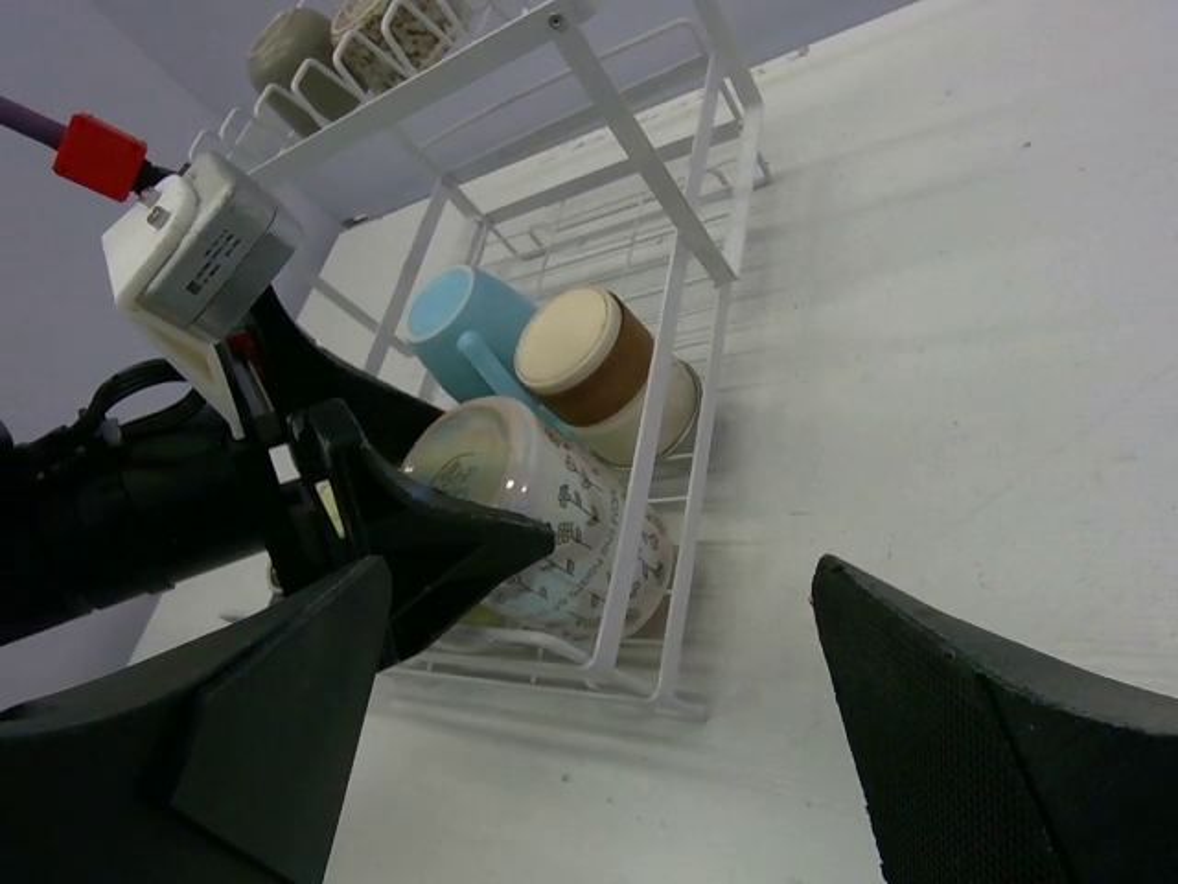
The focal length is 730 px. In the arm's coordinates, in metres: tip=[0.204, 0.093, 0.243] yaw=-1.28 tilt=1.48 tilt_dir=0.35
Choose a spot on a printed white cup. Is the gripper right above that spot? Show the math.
Printed white cup: pixel (545, 507)
Spot straight below the gripper: (907, 744)
Gap right in the picture: about -0.092 m
Gap up in the picture: about 0.081 m
Picture right, in the arm's axes = (cos(yaw), sin(yaw)) = (cos(-1.28), sin(-1.28)) = (0.287, -0.958)
Picture up, in the arm's axes = (-sin(yaw), cos(yaw)) = (0.958, 0.287)
Move = gap right * picture right + gap up * picture up = -0.092 * (0.287, -0.958) + 0.081 * (0.958, 0.287) = (0.051, 0.111) m
New position = tip + move = (0.204, 0.093) + (0.051, 0.111) = (0.255, 0.204) m
Distance to move = sqrt(0.051^2 + 0.111^2) = 0.122 m
Lined up (within 0.02 m)? 0.122 >= 0.02, so no
